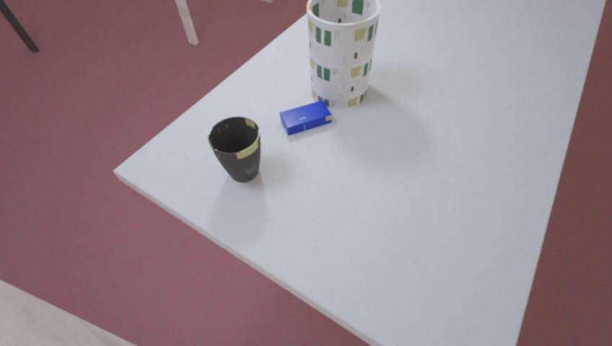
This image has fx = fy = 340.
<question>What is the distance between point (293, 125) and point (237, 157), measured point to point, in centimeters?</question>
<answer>16.1</answer>
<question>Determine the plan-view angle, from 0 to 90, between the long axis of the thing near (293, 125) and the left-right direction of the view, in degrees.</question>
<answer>21</answer>
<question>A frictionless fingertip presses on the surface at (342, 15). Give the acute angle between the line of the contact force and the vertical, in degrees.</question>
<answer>89</answer>
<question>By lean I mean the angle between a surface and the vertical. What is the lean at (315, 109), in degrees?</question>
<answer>90</answer>
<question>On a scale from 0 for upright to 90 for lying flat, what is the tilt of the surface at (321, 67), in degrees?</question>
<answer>1</answer>
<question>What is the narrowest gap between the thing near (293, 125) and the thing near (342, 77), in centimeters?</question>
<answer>0.8</answer>
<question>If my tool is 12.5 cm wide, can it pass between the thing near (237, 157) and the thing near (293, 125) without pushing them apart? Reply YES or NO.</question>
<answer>NO</answer>
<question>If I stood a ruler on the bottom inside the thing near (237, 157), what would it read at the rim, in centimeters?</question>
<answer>8.9</answer>
